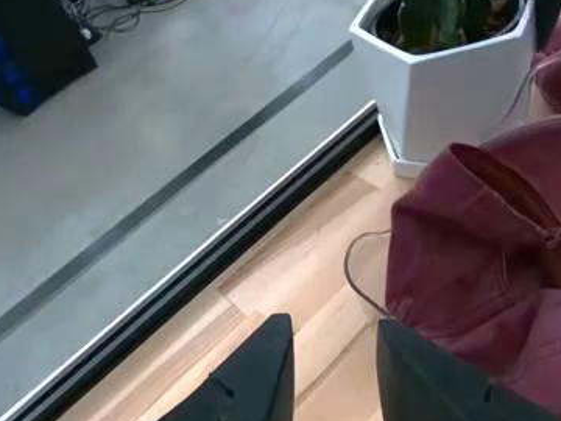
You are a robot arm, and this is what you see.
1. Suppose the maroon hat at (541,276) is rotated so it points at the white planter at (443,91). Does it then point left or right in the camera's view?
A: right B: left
B
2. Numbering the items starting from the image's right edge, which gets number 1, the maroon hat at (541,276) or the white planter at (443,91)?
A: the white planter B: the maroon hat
B
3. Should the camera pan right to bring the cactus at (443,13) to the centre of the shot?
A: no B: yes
B
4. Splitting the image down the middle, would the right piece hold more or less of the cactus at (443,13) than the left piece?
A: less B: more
B
